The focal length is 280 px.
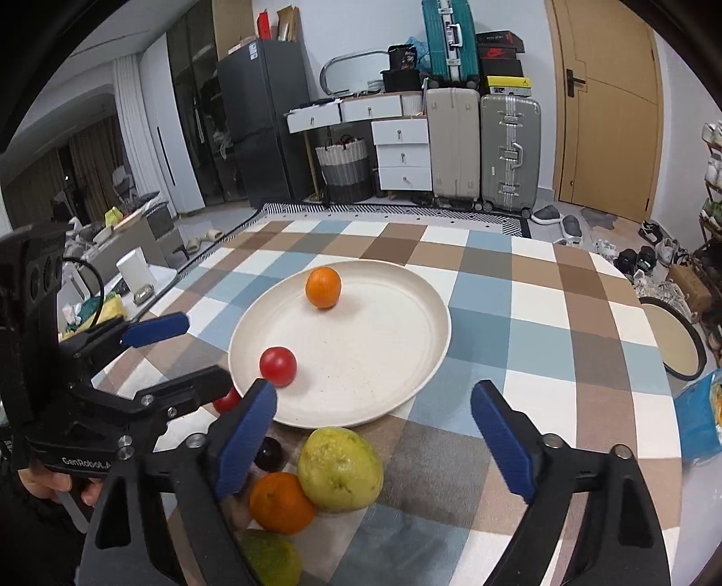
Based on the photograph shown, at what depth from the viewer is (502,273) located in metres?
0.276

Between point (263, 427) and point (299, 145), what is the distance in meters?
1.996

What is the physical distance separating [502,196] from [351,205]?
3.029 feet

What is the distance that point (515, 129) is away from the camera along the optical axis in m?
1.041

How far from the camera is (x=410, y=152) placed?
54.41 inches

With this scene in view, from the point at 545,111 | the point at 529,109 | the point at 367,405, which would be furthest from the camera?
the point at 545,111

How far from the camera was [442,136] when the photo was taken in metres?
1.253

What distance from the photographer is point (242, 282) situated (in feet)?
1.119

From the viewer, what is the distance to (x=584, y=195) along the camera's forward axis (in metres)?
1.376

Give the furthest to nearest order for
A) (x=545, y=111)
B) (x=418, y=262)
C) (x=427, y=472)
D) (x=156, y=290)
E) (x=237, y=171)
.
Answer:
(x=237, y=171) → (x=545, y=111) → (x=156, y=290) → (x=418, y=262) → (x=427, y=472)

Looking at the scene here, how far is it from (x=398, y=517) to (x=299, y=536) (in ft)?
0.194

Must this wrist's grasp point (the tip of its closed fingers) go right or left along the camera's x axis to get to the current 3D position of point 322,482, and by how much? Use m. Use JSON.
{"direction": "left", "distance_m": 0.025}

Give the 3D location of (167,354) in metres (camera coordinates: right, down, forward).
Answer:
(-0.238, 0.048, 0.251)

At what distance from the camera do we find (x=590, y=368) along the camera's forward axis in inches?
6.76

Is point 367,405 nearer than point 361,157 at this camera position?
Yes

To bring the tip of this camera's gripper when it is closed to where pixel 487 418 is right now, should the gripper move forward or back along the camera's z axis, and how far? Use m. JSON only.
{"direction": "back", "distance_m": 0.038}

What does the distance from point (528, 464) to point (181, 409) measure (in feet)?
0.467

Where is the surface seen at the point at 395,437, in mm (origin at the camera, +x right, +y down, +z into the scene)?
(13, 79, 163)

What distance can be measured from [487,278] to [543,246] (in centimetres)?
12.7

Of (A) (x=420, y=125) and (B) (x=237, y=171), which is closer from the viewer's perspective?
(A) (x=420, y=125)

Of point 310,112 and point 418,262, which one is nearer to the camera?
point 418,262

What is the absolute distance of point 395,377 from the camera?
7.92 inches

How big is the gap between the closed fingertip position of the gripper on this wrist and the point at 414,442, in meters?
0.058

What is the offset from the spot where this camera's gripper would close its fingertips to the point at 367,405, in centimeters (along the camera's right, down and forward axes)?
(-0.6, 2.7, 5.5)

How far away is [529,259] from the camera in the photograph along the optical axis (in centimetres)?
29.1

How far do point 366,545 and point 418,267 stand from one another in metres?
0.268

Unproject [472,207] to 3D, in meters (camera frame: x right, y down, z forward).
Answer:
(0.560, -0.602, 1.440)
